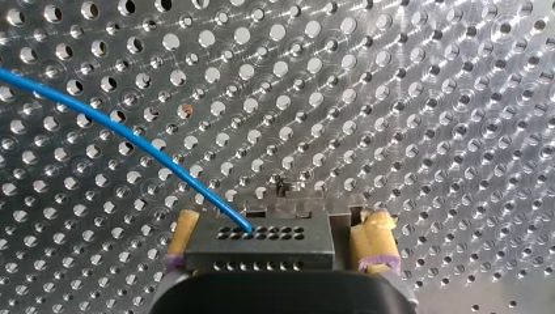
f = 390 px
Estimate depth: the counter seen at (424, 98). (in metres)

0.246 m

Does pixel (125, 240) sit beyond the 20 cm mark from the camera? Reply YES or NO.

YES

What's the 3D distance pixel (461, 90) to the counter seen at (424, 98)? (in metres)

0.023 m

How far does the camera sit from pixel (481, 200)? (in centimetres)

27.8 cm

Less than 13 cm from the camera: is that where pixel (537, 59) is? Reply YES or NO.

NO

